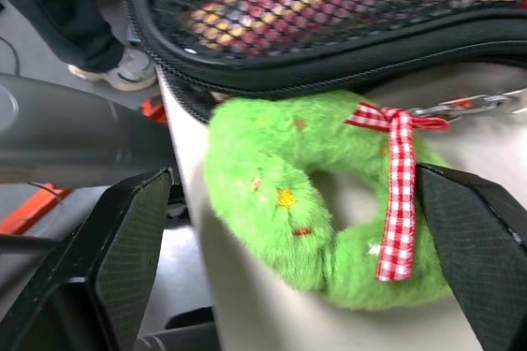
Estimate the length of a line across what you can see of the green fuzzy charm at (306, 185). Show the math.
Physical size ≈ 6.2 cm
Opposite edges: (269, 101), (361, 308)
Size in the image = √((361 - 269)² + (308 - 101)²) = 227 px
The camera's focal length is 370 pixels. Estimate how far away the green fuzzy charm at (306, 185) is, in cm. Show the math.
Distance = focal length · physical size / size in the image = 370 · 6.2 / 227 = 10.1 cm
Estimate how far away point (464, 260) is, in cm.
7.9
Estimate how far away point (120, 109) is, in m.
0.41
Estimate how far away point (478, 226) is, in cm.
7.4
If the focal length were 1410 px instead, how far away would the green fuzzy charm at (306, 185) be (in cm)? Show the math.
Distance = focal length · physical size / size in the image = 1410 · 6.2 / 227 = 38.5 cm
